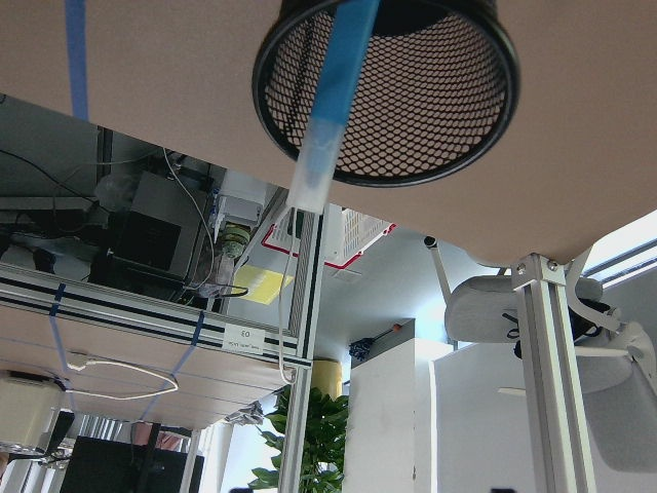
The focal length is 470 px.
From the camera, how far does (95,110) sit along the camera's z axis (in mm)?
324

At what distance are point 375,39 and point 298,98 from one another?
77 millimetres

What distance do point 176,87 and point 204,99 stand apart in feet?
0.061

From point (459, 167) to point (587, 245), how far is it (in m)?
0.283

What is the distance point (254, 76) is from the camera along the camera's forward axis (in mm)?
160

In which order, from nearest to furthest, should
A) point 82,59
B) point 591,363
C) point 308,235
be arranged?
point 82,59 < point 308,235 < point 591,363

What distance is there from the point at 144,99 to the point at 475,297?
4.435 ft

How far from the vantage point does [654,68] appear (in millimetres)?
254

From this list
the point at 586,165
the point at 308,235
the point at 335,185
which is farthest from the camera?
the point at 308,235

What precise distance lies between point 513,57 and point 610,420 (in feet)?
5.765

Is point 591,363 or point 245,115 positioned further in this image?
point 591,363

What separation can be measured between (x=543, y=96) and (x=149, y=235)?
1.293 meters

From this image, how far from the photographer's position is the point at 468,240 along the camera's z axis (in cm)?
42.4

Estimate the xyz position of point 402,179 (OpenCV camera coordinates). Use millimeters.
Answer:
(32, -28, 206)

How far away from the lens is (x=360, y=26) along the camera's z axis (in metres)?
0.147

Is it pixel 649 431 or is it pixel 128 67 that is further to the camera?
pixel 649 431

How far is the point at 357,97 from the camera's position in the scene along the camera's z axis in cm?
22.5

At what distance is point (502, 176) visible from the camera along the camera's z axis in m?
0.344

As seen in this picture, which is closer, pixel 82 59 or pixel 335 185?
pixel 82 59

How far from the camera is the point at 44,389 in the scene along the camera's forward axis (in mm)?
1272

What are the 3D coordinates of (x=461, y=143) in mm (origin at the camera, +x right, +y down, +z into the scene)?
(54, -41, 192)

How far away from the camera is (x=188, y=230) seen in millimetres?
1467

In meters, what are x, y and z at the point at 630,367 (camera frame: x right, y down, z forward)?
(0.879, 0.356, 1.373)
